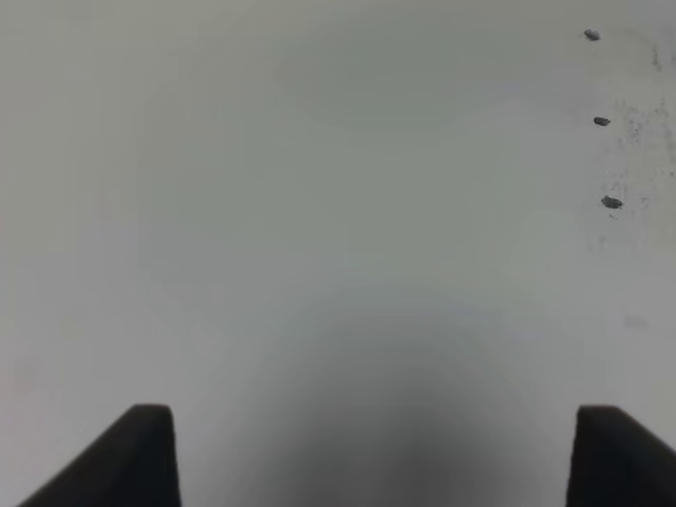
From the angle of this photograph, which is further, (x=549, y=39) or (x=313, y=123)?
(x=549, y=39)

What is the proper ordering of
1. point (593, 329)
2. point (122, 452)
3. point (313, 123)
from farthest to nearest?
point (313, 123) > point (593, 329) > point (122, 452)

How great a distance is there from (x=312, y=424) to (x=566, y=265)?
0.526ft

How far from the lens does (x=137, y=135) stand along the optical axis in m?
0.464

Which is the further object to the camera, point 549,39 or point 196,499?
point 549,39

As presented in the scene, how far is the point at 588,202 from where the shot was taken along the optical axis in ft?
1.479

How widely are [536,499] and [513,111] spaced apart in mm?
236

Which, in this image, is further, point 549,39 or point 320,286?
point 549,39

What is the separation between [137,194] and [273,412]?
0.483 feet

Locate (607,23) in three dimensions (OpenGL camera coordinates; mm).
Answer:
(180, 154, -539)

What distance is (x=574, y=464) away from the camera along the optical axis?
10.3 cm

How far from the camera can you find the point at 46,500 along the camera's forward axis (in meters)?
0.093

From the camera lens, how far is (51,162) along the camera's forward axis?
45.0cm

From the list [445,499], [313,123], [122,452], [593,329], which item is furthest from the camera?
[313,123]

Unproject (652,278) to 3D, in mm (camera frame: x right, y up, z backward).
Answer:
(165, -13, -424)

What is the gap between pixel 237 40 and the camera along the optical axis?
51.3cm

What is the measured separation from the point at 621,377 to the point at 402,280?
11.6cm

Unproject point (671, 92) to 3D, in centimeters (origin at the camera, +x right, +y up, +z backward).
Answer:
(20.8, 10.0, -50.4)

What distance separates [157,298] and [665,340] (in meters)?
0.252

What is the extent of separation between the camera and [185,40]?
1.676ft

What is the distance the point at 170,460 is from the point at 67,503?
1.3 centimetres

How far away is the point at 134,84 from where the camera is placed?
0.487 meters

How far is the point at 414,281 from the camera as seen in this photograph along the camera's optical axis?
41.6 centimetres
